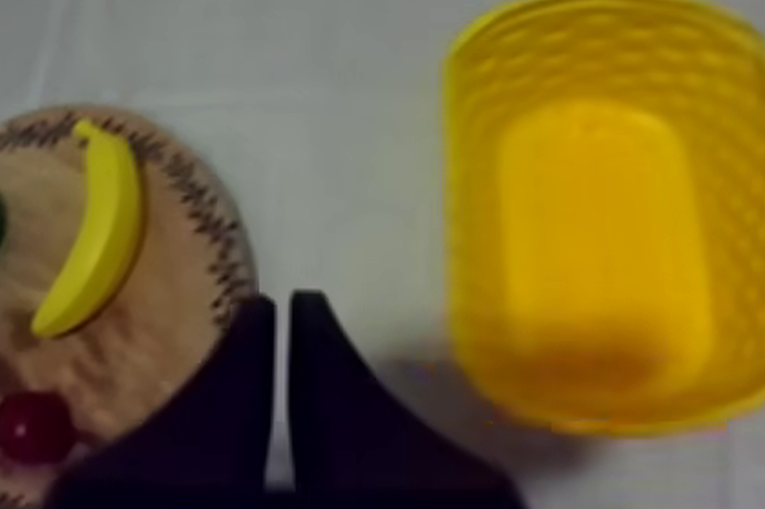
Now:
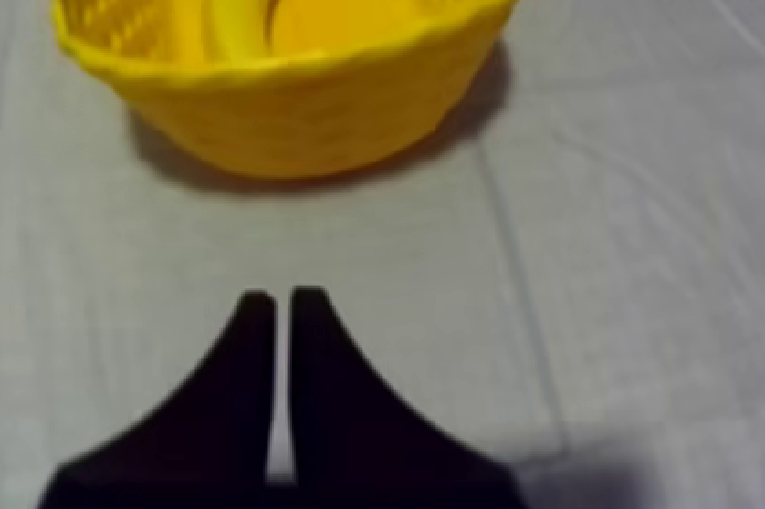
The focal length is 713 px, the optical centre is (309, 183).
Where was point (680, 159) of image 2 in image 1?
out of view
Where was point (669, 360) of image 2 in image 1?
out of view
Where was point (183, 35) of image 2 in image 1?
[505, 251]
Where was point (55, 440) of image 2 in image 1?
out of view
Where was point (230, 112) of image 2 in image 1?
[573, 420]
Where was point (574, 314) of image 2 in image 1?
out of view
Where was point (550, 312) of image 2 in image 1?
out of view
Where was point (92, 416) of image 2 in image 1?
out of view
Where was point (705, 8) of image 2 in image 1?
out of view
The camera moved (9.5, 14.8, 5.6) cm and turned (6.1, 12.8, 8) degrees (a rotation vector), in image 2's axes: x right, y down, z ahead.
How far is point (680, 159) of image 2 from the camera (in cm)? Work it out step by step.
Match in image 1: out of view, so can't triangulate
Depth by eye ≈ 31.3 cm
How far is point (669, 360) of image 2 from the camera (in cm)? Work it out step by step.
Match in image 1: out of view, so can't triangulate
Depth by eye ≈ 26.9 cm
